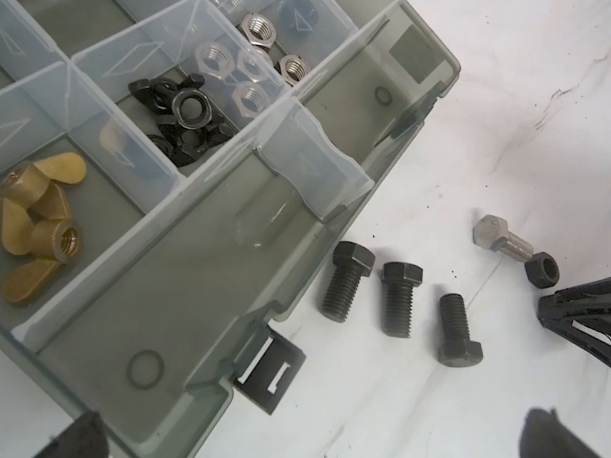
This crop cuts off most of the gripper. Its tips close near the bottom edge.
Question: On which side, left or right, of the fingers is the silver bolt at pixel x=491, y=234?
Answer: right

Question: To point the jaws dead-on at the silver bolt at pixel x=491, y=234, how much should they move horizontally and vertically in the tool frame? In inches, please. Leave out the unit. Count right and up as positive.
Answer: (5.3, -3.1)

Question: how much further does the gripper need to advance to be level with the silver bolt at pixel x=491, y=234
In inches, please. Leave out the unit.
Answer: 8.1

